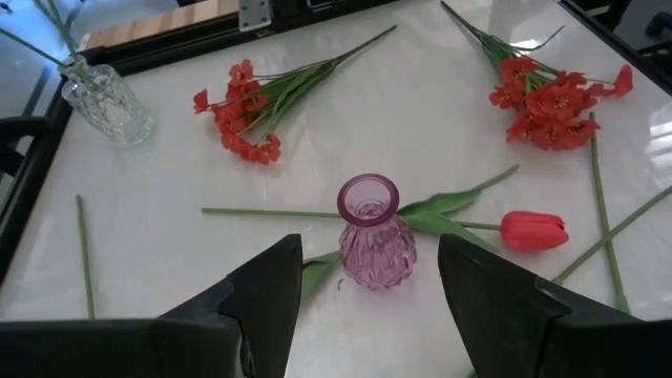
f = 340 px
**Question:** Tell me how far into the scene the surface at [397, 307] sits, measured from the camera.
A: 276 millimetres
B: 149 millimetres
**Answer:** A: 276 millimetres

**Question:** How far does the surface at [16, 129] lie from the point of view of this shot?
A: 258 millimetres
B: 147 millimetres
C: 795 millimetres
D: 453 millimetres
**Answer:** D: 453 millimetres

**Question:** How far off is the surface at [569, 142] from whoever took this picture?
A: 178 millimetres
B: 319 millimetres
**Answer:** B: 319 millimetres

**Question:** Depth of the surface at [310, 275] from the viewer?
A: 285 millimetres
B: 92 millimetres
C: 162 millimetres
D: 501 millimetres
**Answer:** A: 285 millimetres

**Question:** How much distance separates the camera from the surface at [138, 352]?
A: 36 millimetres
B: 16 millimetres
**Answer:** A: 36 millimetres

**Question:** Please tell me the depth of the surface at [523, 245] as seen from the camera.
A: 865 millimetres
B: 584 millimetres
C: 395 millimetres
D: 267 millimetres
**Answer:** D: 267 millimetres

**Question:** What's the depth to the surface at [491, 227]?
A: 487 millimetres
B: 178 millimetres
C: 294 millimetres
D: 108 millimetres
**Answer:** C: 294 millimetres

